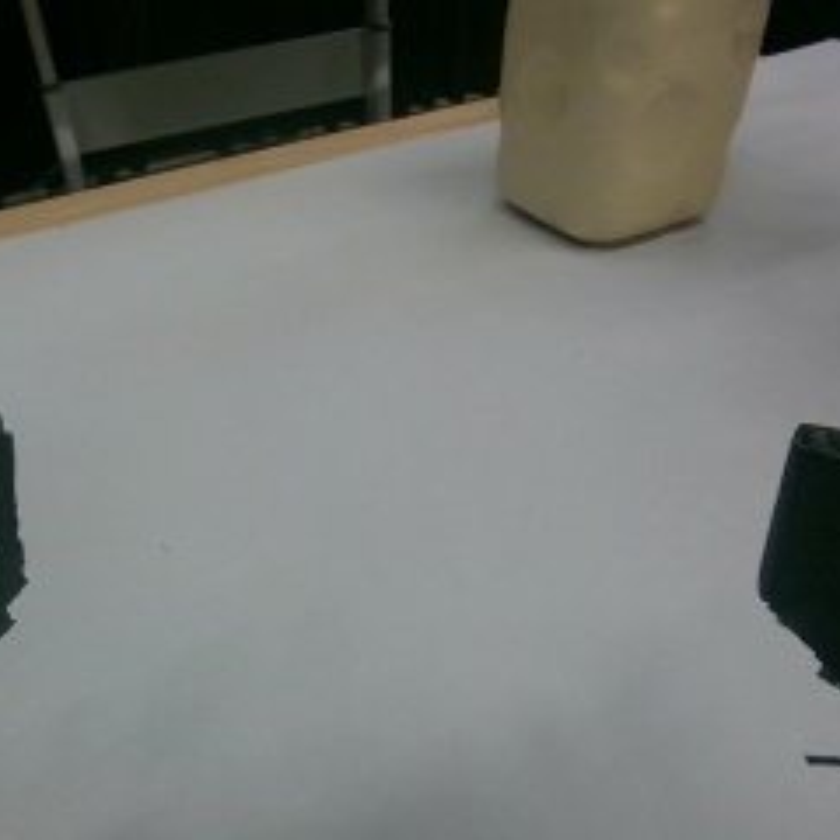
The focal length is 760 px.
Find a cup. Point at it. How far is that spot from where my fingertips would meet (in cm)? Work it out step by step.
Where the fingertips would meet: pixel (383, 471), depth: about 11.4 cm
Cup: pixel (621, 113), depth: about 29.8 cm
Ahead = object depth - fingertip depth = 29.8 - 11.4 = 18.4 cm
Right of the fingertips: about 10.9 cm
Down from the fingertips: about -12.9 cm
Straight-line distance = sqrt(ahead^2 + right^2 + down^2) = sqrt(18.4^2 + 10.9^2 + (-12.9)^2) = 25.0 cm
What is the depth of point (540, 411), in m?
0.25
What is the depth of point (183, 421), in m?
0.26
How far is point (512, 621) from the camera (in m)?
0.19
